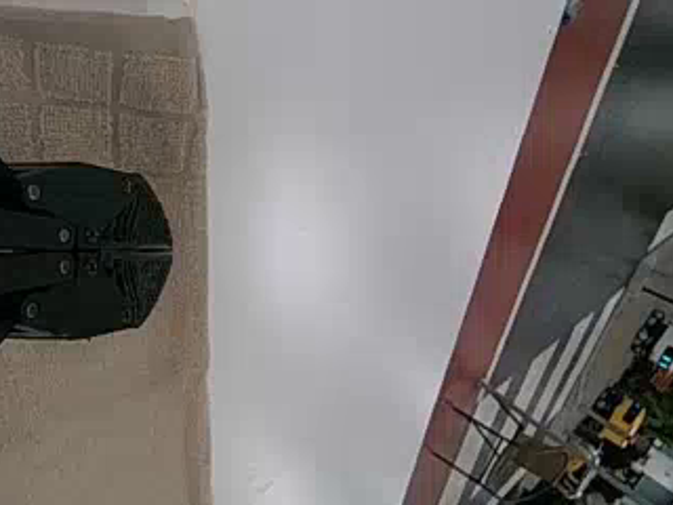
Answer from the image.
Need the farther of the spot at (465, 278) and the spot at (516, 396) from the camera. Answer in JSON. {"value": "spot at (516, 396)"}
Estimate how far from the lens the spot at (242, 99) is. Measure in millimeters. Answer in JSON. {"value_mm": 242}
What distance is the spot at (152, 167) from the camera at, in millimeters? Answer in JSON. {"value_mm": 219}
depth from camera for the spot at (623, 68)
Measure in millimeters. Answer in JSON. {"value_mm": 2730}
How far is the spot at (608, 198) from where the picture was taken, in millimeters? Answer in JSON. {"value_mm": 3706}
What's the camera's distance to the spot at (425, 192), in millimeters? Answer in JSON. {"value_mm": 397}
